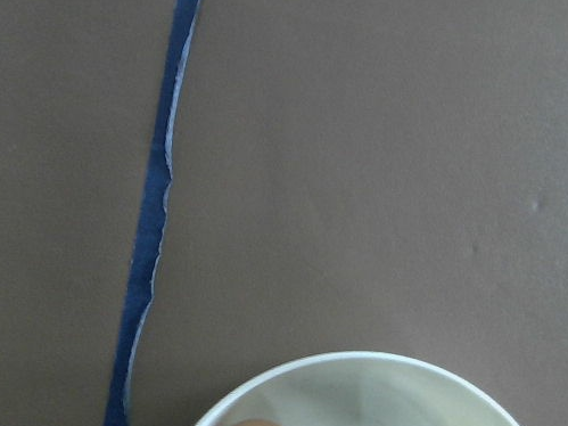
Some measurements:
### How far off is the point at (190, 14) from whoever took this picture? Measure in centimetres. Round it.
20cm

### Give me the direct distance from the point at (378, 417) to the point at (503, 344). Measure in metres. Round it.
0.05m

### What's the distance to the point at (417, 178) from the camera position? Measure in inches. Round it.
8in

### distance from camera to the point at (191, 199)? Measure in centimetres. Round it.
20cm

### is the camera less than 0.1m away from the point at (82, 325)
nope

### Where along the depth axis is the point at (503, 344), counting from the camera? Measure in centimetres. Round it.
20cm

